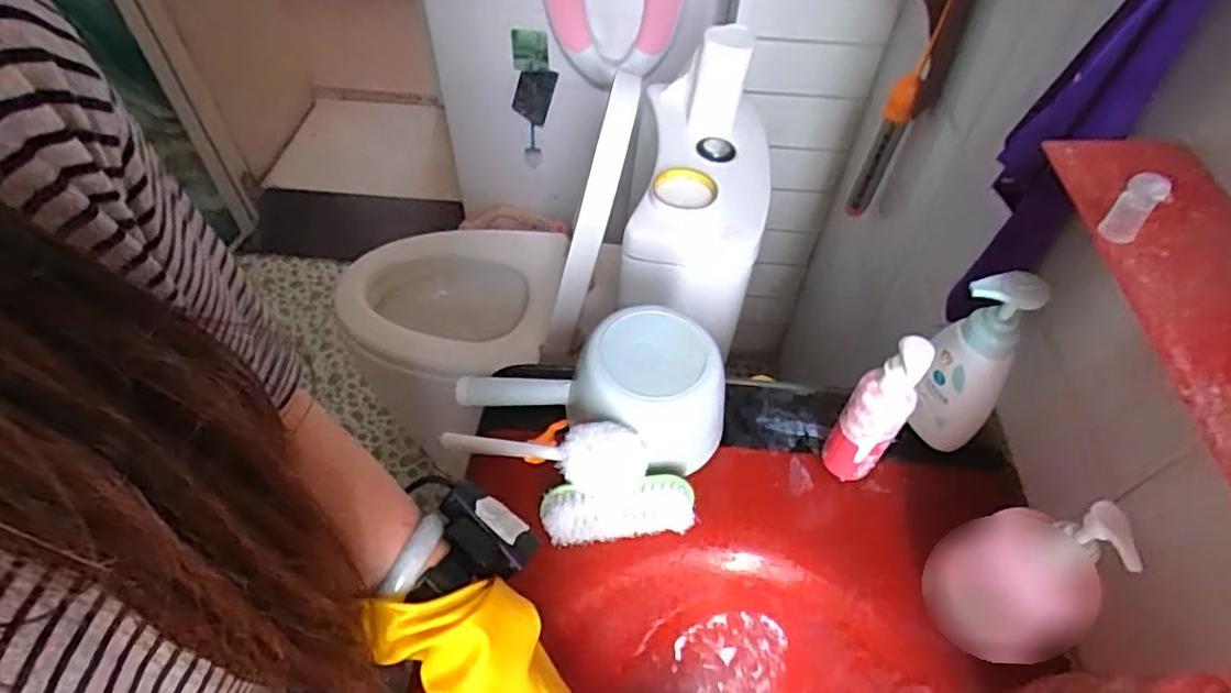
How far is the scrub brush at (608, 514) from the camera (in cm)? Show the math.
Edges: (540, 518), (695, 501)
Physical size across the line of sight ≈ 13.3 cm
Size in pixels = √((695 − 540)² + (518 − 501)²) = 156 px
Focal length ≈ 650 px
Distance from the camera = focal length × physical size / size in pixels = 650 × 13.3 / 156 = 55.4 cm
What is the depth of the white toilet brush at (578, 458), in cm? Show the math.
Edges: (443, 445), (646, 445)
Physical size across the line of sight ≈ 18.1 cm
Size in pixels = 646 − 443 = 203 px
Distance from the camera = focal length × physical size / size in pixels = 650 × 18.1 / 203 = 58.0 cm
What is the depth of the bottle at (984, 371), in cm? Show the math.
Edges: (1019, 271), (930, 448)
Physical size across the line of sight ≈ 17.3 cm
Size in pixels = √((1019 − 930)² + (448 − 271)²) = 198 px
Distance from the camera = focal length × physical size / size in pixels = 650 × 17.3 / 198 = 56.8 cm
